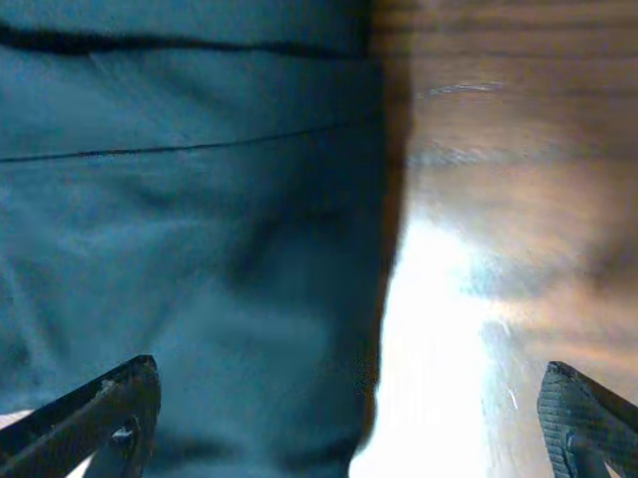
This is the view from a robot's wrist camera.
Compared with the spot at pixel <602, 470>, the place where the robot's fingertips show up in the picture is higher.
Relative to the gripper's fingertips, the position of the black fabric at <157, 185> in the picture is higher.
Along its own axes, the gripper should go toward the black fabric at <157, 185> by 53 mm to the left and 35 mm up.
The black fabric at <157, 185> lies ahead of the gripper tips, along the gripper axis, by 41 mm.
